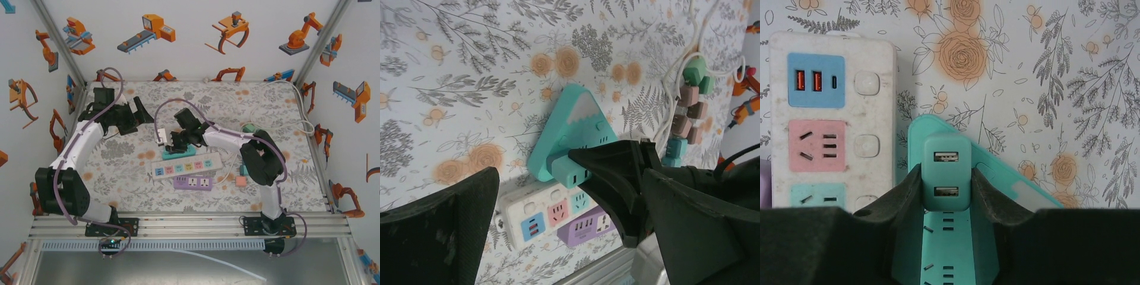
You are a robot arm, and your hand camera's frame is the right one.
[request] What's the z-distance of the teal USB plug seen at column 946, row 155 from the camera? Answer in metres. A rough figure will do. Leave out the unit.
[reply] 0.12
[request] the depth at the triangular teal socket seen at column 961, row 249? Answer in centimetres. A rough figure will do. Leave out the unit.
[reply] 17
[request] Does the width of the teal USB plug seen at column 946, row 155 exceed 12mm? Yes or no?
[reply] Yes
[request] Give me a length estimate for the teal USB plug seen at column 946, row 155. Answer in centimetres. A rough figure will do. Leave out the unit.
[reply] 4
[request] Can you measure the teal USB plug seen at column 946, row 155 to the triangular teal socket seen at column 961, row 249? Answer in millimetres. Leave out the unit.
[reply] 84
